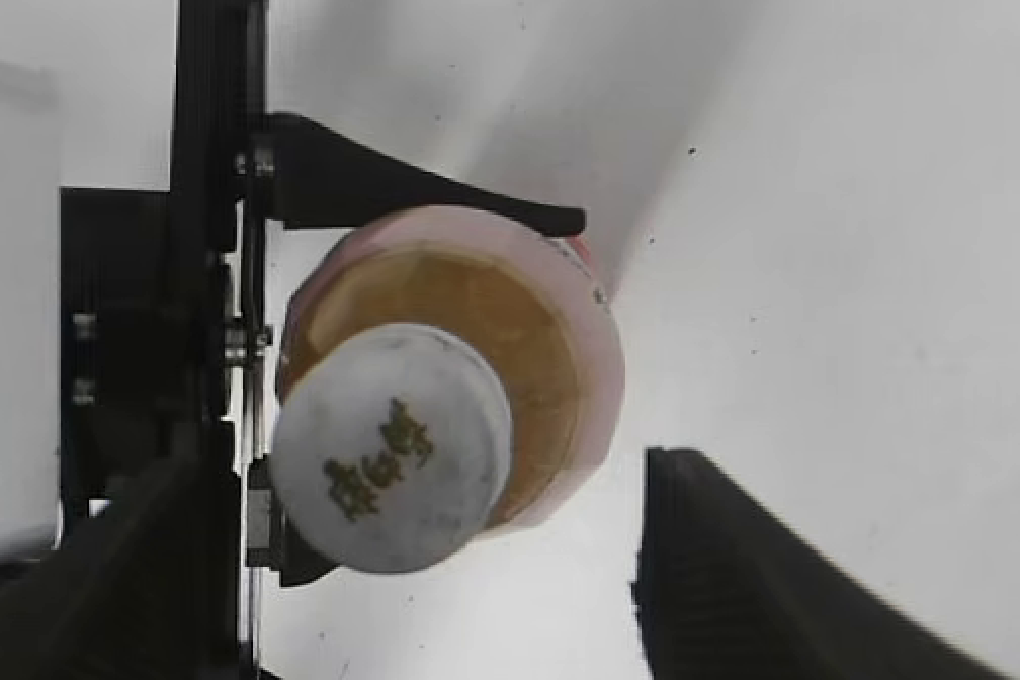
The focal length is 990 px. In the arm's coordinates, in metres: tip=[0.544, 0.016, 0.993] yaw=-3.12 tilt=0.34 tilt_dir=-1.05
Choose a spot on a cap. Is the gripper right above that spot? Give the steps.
Cap: pixel (389, 448)
Going straight down, the gripper lands at: (424, 527)
Offset right in the image ≈ -0.001 m
Offset up in the image ≈ 0.015 m
Image right, in the arm's axes = (cos(yaw), sin(yaw)) = (cos(-3.12), sin(-3.12)) = (-1.000, -0.022)
Image up, in the arm's axes = (-sin(yaw), cos(yaw)) = (0.022, -1.000)
Move = offset right × image right + offset up × image up = -0.001 × (-1.000, -0.022) + 0.015 × (0.022, -1.000) = (0.001, -0.015) m
Goal = tip + move = (0.544, 0.016) + (0.001, -0.015) = (0.545, 0.001) m
Length of the move = √(0.001² + (-0.015)²) = 0.015 m
Lined up (within 0.02 m)? 0.015 < 0.02, so yes
